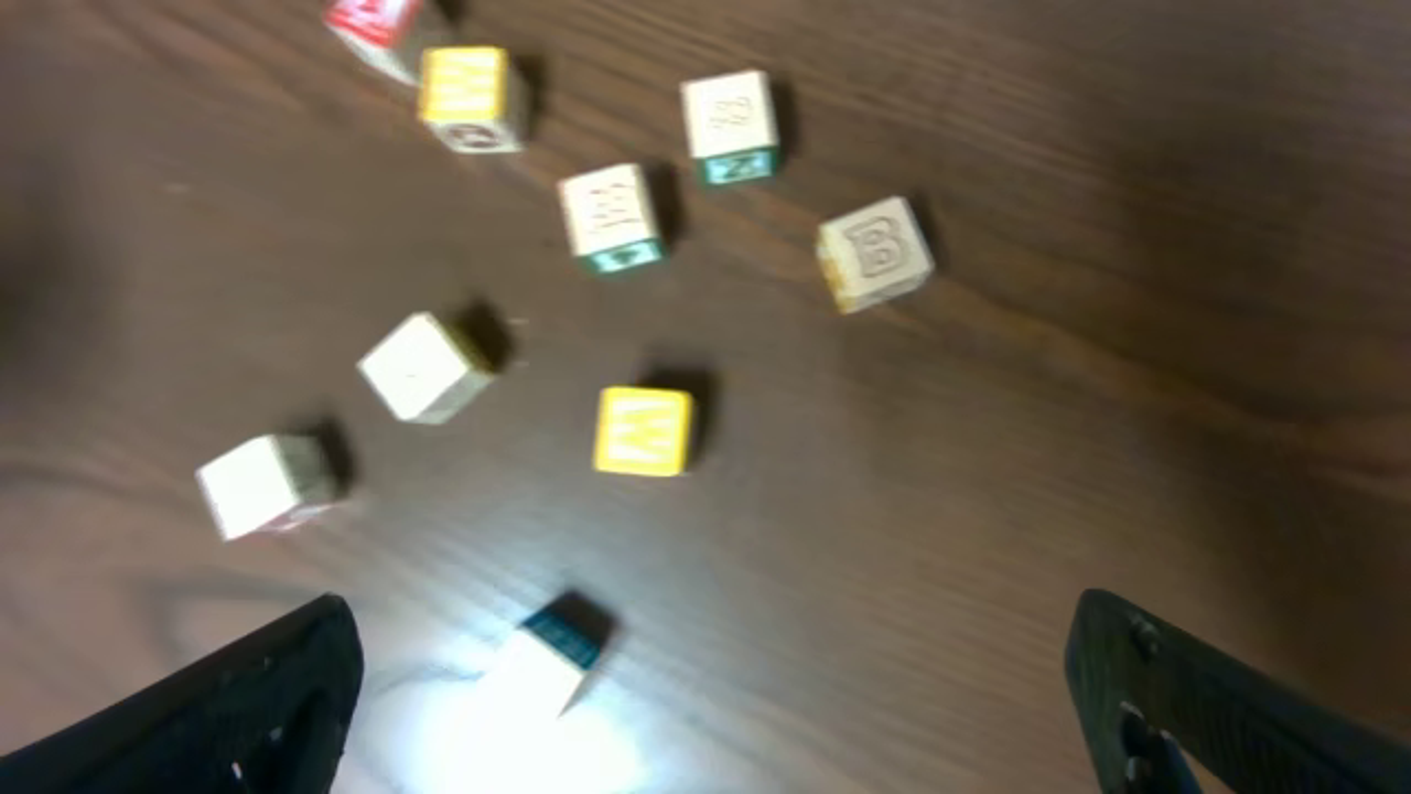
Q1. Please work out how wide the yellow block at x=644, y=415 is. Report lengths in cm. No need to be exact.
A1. 3 cm

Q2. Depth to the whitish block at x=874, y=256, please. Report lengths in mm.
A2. 252 mm

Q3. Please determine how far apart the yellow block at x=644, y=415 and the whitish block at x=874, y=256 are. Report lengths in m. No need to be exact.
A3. 0.10 m

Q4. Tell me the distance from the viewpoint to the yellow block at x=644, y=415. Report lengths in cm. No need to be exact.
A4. 26 cm

